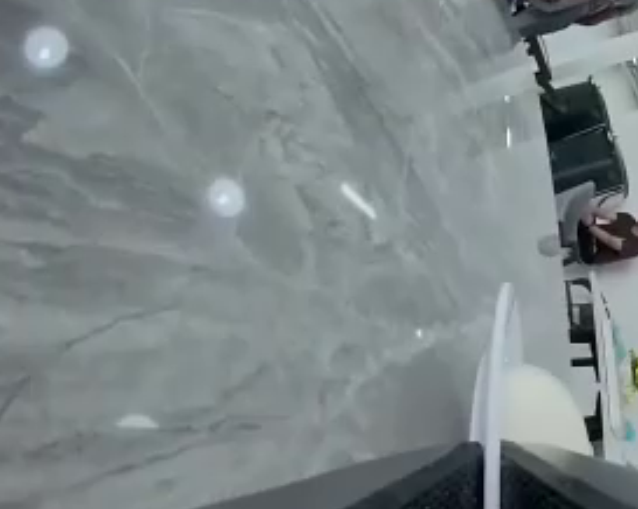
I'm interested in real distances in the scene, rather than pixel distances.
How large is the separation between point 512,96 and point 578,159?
108.15 inches

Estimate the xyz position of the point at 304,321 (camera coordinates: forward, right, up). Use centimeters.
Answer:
(12.2, -0.5, -2.2)

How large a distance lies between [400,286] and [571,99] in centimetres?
368.8

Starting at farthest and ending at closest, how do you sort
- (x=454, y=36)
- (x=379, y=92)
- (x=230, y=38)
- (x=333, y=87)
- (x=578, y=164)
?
1. (x=578, y=164)
2. (x=454, y=36)
3. (x=379, y=92)
4. (x=333, y=87)
5. (x=230, y=38)

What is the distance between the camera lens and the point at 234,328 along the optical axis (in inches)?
4.14

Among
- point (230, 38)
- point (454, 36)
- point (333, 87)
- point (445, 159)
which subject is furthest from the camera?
point (454, 36)

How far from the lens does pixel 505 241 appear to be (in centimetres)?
28.9

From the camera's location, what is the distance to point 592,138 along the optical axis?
2399 millimetres

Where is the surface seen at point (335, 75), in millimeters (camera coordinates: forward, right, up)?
(157, 3, 80)

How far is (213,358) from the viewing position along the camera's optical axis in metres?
0.099

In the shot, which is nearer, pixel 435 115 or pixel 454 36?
pixel 435 115

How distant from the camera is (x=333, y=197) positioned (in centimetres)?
14.3

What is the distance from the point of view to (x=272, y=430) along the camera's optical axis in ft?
0.341

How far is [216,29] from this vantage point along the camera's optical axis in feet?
0.379

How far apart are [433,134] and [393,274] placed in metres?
0.115

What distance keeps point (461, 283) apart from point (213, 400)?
16.5cm

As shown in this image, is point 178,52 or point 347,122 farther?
point 347,122

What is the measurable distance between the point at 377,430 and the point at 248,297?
0.073 meters

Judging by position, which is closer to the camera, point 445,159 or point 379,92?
point 379,92

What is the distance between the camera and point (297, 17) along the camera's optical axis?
0.145m

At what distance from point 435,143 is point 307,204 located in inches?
5.06

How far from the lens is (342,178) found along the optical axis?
150 mm

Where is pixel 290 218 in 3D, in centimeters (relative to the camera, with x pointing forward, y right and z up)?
(12.8, -1.0, 1.2)
